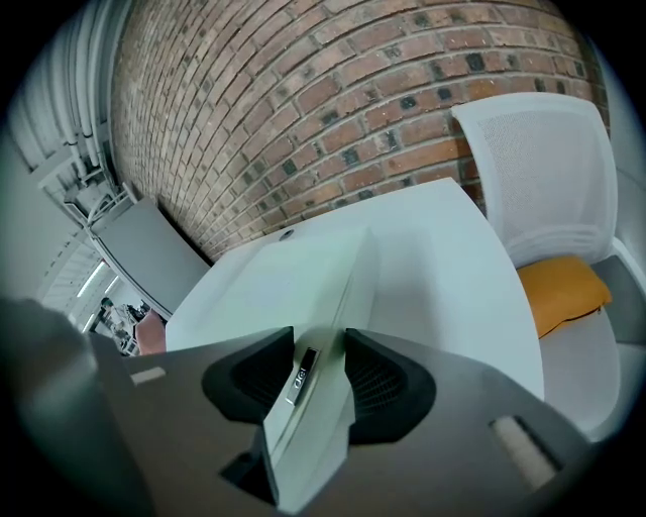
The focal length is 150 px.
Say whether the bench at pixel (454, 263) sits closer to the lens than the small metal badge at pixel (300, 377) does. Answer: no
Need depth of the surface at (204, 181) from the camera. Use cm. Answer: 56.5
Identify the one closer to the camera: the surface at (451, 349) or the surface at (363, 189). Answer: surface at (451, 349)
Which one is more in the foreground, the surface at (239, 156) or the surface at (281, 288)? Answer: surface at (281, 288)
